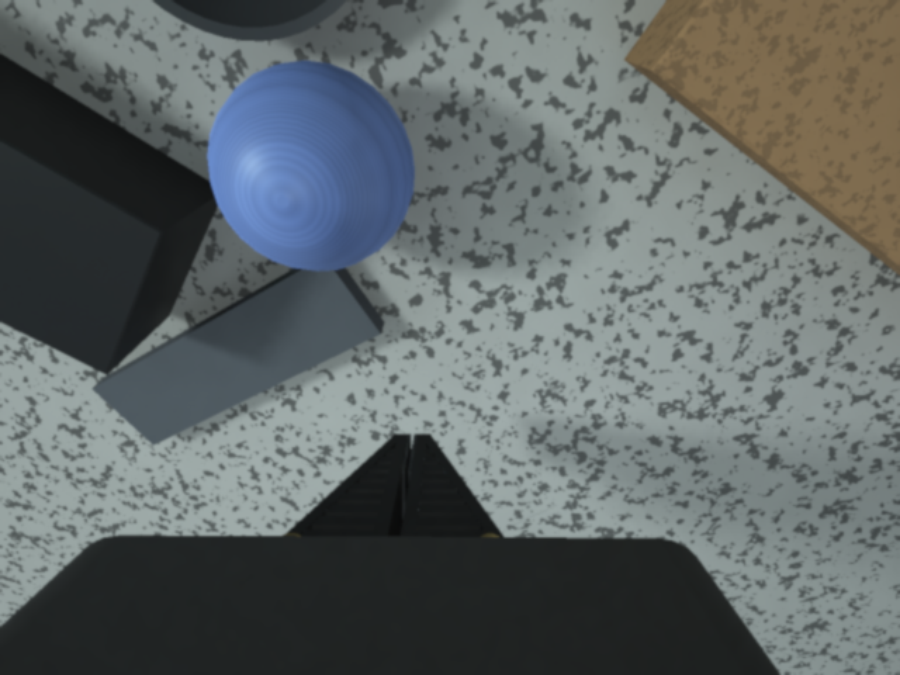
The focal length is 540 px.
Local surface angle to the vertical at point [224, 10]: 33°
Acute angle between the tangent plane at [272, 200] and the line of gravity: 82°
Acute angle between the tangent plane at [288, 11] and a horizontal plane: 57°
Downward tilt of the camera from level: 59°
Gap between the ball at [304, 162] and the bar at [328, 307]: 9 millimetres
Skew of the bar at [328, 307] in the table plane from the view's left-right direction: 30°
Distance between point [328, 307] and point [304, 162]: 60 millimetres
